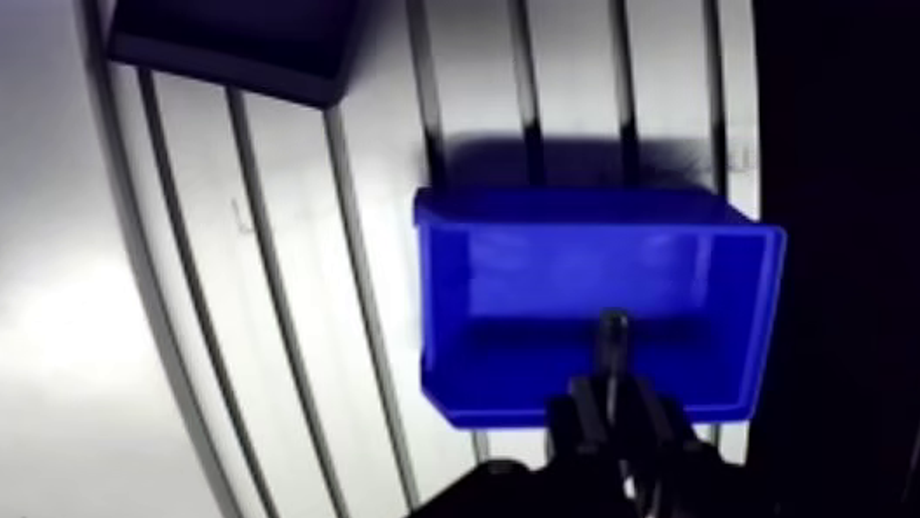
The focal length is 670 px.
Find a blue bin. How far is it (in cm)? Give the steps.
Location: (542, 255)
Opposite edges: (423, 310), (777, 300)
Apparent size = √((777 - 423)² + (310 - 300)²) = 354 px
Real size ≈ 17.3 cm
Distance from the camera = focal length × real size / apparent size = 670 × 17.3 / 354 = 32.7 cm
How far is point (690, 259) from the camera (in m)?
0.362
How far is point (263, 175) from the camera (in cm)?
33.3
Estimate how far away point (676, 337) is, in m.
0.376
